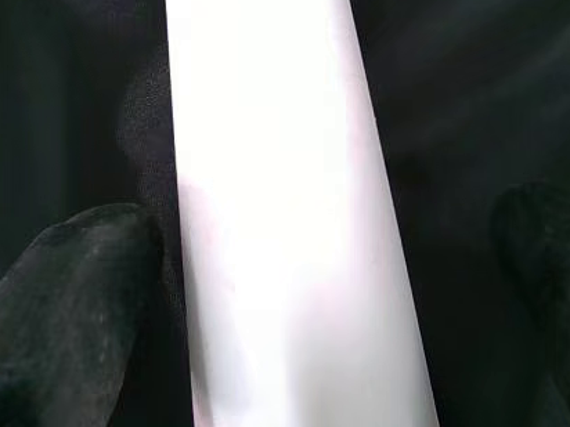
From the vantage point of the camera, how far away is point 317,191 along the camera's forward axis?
0.278 ft

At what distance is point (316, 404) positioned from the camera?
0.078 meters

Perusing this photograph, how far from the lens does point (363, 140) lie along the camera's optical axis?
90mm

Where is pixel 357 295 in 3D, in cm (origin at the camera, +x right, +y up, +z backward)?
(1.0, -1.2, -8.2)

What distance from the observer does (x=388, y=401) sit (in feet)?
0.261

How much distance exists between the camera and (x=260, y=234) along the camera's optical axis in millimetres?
84

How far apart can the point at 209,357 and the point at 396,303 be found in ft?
0.094

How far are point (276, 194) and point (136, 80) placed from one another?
0.046 metres

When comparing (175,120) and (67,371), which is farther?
(175,120)

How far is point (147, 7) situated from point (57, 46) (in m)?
0.021

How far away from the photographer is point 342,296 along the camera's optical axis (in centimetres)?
8.1

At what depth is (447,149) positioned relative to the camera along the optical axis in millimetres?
114

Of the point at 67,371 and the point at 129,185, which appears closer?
the point at 67,371

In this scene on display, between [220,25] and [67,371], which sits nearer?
[67,371]

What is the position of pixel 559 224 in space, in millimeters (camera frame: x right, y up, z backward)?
(38, -1, -78)

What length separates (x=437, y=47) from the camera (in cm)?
12.0

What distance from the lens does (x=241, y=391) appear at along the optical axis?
0.080m

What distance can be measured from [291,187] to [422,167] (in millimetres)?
40

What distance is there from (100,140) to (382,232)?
60mm

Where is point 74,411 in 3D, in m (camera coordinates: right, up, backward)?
(-0.024, -0.022, -0.065)
